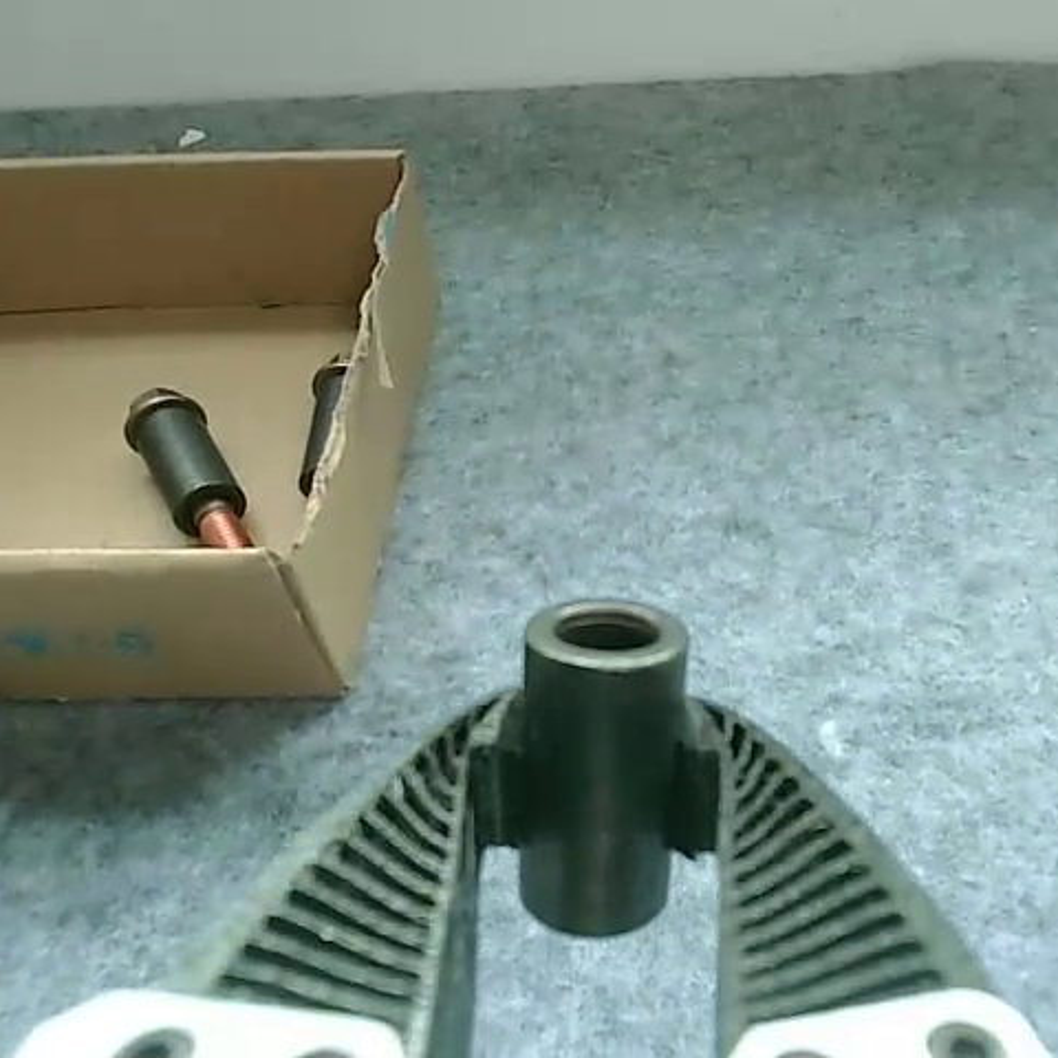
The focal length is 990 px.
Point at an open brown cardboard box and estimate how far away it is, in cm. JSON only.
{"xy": [128, 629], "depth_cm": 20.8}
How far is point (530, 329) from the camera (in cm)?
31.3
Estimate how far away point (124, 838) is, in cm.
20.9
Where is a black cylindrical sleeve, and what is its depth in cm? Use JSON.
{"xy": [605, 838], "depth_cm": 10.8}
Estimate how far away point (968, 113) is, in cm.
38.7
